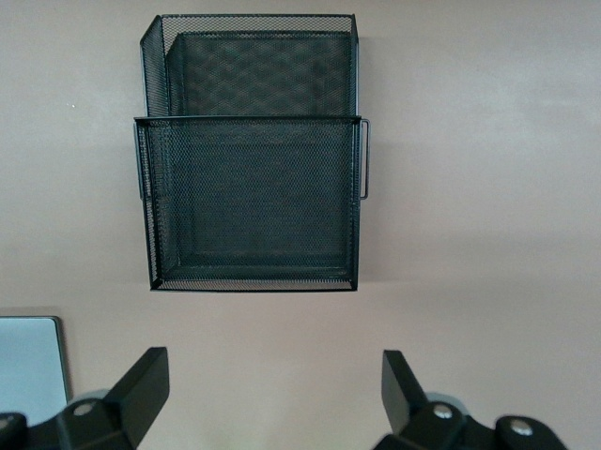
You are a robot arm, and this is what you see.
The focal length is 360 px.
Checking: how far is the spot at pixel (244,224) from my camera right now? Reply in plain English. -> The z-distance from the camera to the spot at pixel (244,224) is 21.9 inches.
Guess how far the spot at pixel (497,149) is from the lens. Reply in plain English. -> In camera coordinates, the spot at pixel (497,149) has a depth of 21.3 inches.
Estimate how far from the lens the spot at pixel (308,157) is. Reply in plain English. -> The distance between the lens and the spot at pixel (308,157) is 20.8 inches.
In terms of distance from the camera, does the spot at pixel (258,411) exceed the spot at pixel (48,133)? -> Yes
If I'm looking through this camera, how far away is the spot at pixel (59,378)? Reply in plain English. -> In this image, the depth of the spot at pixel (59,378) is roughly 24.1 inches.
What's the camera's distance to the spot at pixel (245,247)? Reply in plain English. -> From the lens, the spot at pixel (245,247) is about 22.2 inches away.
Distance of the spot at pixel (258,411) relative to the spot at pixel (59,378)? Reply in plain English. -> The 3D distance between the spot at pixel (59,378) and the spot at pixel (258,411) comes to 13.5 inches.
